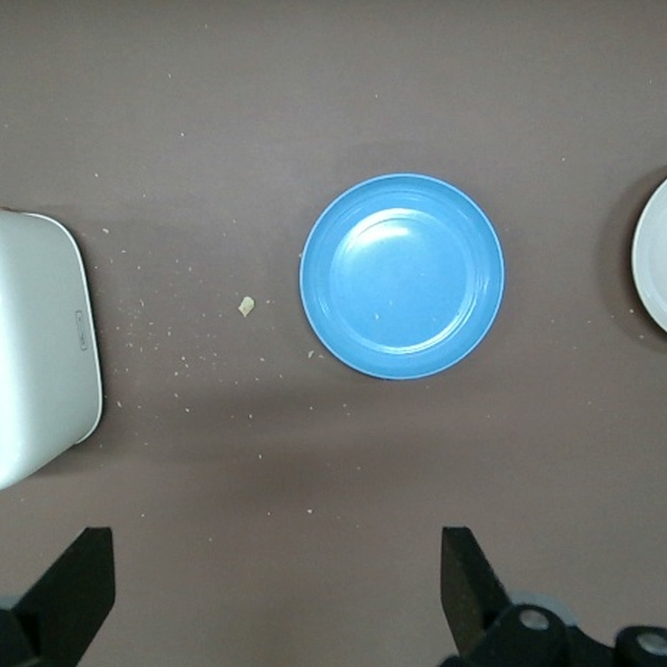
Would panning the wrist camera slightly right bring the toaster nearer the image centre? Return JSON.

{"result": "no"}

Taking min over x of the image's centre point and the toaster, which would be picked, the object or the centre? Return JSON.

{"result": "the object"}

